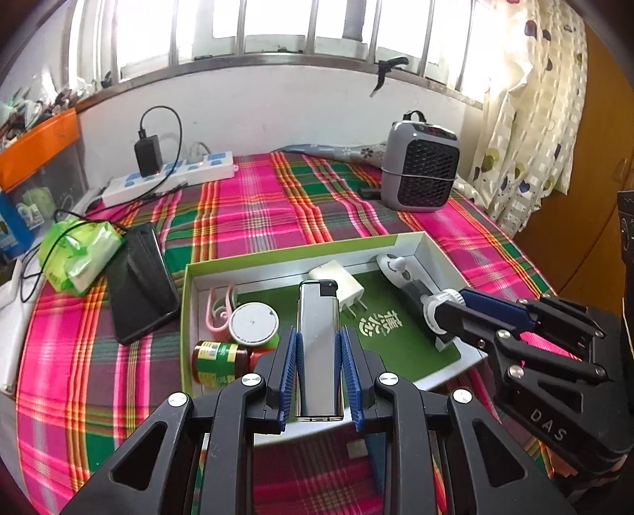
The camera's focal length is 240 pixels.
The round white-lidded pot at column 253, row 325 and the silver lighter at column 319, row 341 sit about 57 millimetres from each other.
The depth of the red lid at column 260, row 360 is 91 millimetres.
Taking depth into account, the power strip at column 170, row 178 and the red lid at column 260, row 360 are 371 millimetres apart.
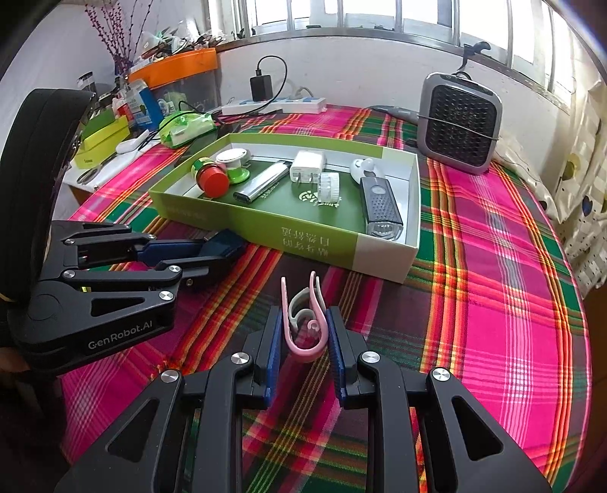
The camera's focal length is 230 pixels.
The pink clip at column 303, row 322 and the spot at pixel column 456, row 292 sit about 112 millimetres from each other.
The depth of the pink clip at column 303, row 322 is 118 millimetres.
Taking depth into account, the spot at pixel column 273, row 171 and the spot at pixel column 181, row 209 are 102 millimetres apart.
